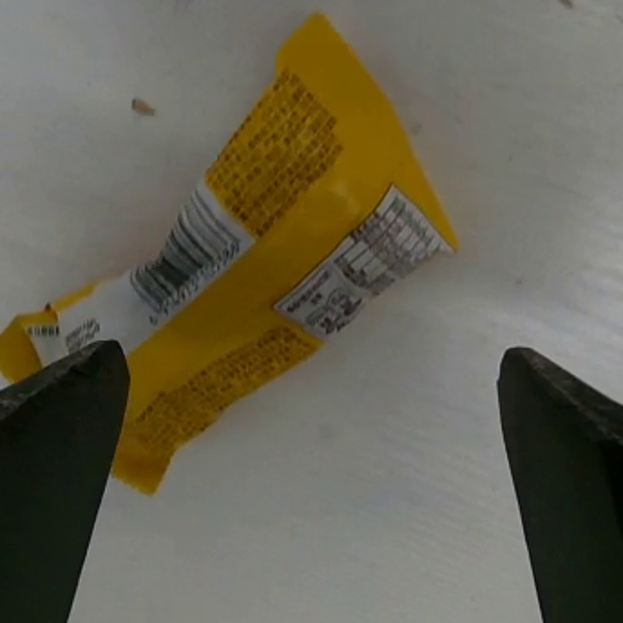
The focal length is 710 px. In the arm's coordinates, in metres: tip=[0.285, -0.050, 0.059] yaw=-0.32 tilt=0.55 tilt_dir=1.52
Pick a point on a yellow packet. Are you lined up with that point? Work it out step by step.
Yellow packet: at (314, 210)
Going straight down, the gripper lands at: (327, 319)
Gap right in the picture ≈ -0.003 m
Gap up in the picture ≈ 0.028 m
Picture right, in the arm's axes = (cos(yaw), sin(yaw)) = (cos(-0.32), sin(-0.32)) = (0.949, -0.315)
Picture up, in the arm's axes = (-sin(yaw), cos(yaw)) = (0.315, 0.949)
Move = gap right × picture right + gap up × picture up = -0.003 × (0.949, -0.315) + 0.028 × (0.315, 0.949) = (0.006, 0.028) m
New position = tip + move = (0.285, -0.050) + (0.006, 0.028) = (0.291, -0.022) m
Length of the move = √(0.006² + 0.028²) = 0.029 m
Lined up (within 0.02 m)? 0.029 ≥ 0.02, so no
